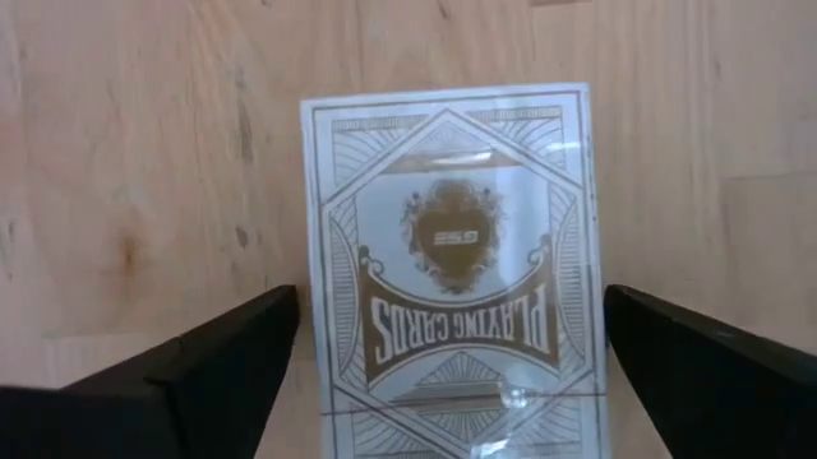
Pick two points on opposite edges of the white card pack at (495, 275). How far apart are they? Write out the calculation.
True size ≈ 8.0 cm
Opposite edges: (312, 286), (599, 269)
Size in pixels = √((599 - 312)² + (286 - 269)²) = 288 px
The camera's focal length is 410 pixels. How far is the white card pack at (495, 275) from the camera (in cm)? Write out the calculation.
Depth = focal length × true size / size in pixels = 410 × 8.0 / 288 = 11.4 cm
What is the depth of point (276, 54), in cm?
11.7
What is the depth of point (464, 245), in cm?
11.6
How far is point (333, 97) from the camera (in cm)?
11.6
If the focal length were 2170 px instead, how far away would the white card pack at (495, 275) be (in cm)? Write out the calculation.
Depth = focal length × true size / size in pixels = 2170 × 8.0 / 288 = 60.3 cm
